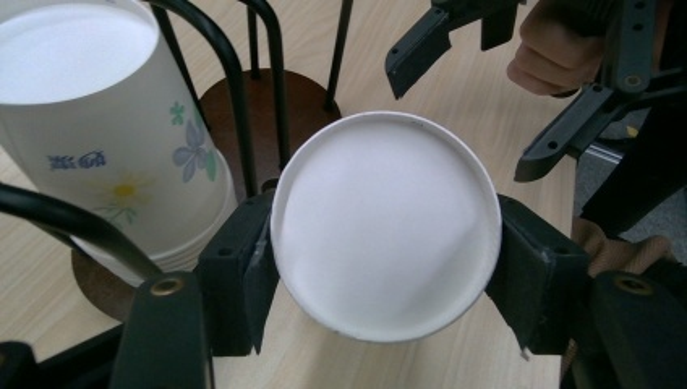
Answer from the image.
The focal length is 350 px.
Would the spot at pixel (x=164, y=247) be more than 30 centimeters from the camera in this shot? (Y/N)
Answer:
N
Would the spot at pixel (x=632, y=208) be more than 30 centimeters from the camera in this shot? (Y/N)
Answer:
Y
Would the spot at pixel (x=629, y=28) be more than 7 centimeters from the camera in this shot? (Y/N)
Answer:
Y
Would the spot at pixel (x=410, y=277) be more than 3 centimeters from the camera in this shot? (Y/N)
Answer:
Y
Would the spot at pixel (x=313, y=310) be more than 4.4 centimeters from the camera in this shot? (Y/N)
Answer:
Y
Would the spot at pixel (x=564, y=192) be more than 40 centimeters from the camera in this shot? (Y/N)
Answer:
N
